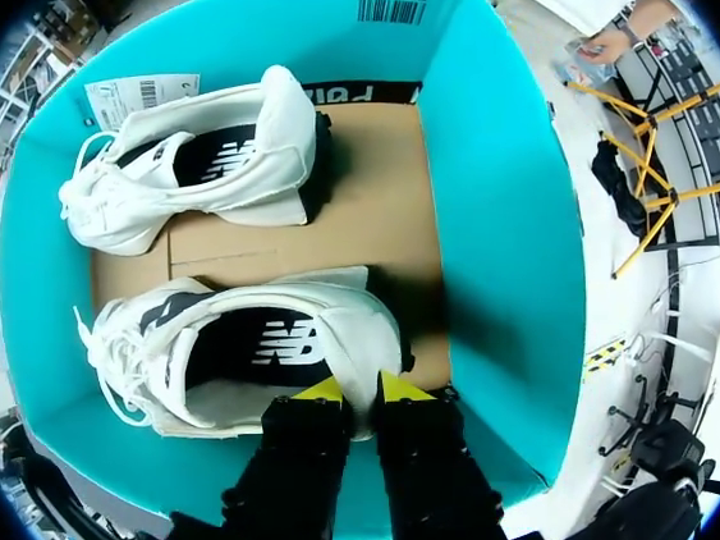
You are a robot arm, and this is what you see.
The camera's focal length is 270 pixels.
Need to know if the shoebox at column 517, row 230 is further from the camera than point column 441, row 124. Nope
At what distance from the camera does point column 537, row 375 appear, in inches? 4 inches
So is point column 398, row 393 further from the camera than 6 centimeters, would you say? Yep
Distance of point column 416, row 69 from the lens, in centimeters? 17 centimeters
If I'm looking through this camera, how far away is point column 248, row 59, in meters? 0.14 meters
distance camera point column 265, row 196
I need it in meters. 0.16 meters
